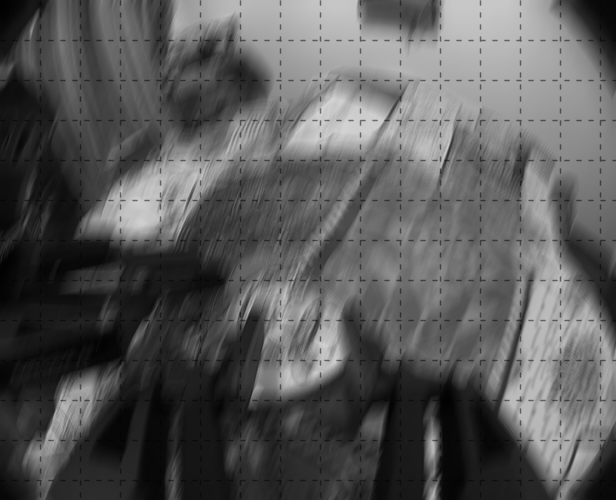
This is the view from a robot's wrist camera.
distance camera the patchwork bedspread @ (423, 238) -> 19 cm
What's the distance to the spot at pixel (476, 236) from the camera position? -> 19 cm
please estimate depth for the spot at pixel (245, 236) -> 22 cm
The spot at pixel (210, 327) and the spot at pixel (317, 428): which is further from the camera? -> the spot at pixel (210, 327)
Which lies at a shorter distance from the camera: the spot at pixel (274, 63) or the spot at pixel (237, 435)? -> the spot at pixel (237, 435)
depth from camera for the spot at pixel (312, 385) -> 11 cm
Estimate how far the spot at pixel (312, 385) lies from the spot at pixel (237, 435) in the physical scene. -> 6 cm
